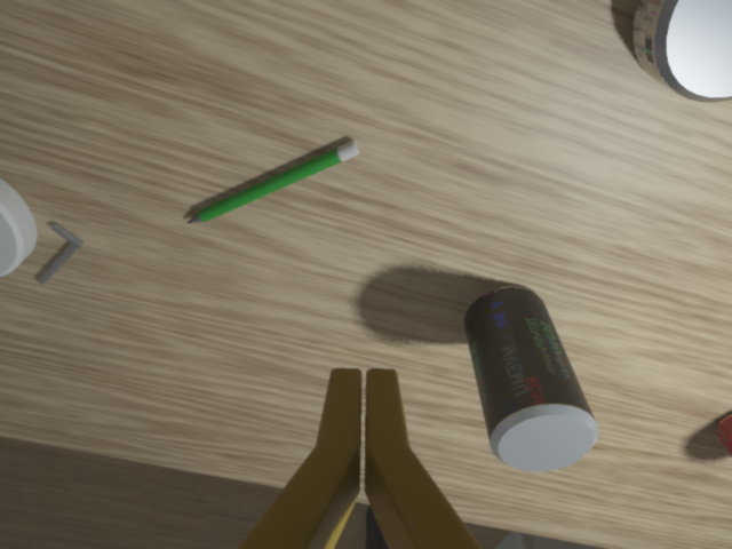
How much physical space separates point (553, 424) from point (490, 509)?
0.344 m

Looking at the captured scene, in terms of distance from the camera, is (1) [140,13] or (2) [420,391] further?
(2) [420,391]

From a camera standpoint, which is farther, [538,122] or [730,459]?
[730,459]

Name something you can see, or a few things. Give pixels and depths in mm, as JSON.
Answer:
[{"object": "can", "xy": [526, 382], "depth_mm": 308}, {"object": "hex key", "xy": [64, 255], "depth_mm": 370}, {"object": "pen", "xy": [277, 182], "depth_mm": 329}]

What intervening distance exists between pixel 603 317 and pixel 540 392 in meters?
0.143

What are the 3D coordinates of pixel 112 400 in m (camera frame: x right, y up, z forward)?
(-0.243, -0.121, 0.476)

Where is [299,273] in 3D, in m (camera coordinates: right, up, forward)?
(-0.052, 0.000, 0.384)

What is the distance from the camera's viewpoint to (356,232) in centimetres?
36.1

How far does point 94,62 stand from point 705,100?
0.348 metres

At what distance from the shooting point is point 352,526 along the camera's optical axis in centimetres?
220.8

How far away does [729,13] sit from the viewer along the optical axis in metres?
0.244

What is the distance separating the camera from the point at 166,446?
518 millimetres

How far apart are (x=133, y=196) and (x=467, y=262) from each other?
0.803 ft

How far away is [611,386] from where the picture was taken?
1.492 feet

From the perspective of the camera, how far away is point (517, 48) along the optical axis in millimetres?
287

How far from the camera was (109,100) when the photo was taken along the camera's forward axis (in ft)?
1.007

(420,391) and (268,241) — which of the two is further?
(420,391)

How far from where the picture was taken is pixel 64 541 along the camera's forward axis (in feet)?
7.617
